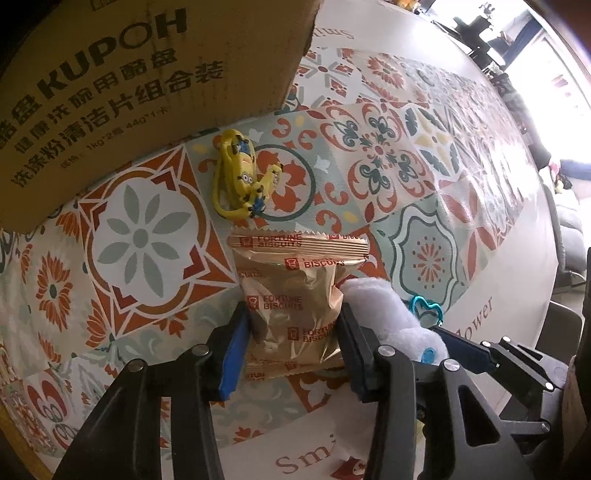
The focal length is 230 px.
1. Camera-to-patterned worktop at (424, 259) range?
[a] 8.5 cm
[b] 16.0 cm
b
2. How long would a straight line from the patterned worktop at (424, 259) to the gold biscuit packet at (295, 295) be?
[a] 12.3 cm
[b] 44.2 cm
[c] 23.3 cm
a
3. What's the distance to the gold biscuit packet at (295, 295) from the camera position?
[a] 20.6 cm
[b] 9.6 cm
[c] 4.5 cm
b
4. From the camera, how far is the point at (359, 333)?
[a] 8.9 cm
[b] 14.4 cm
a
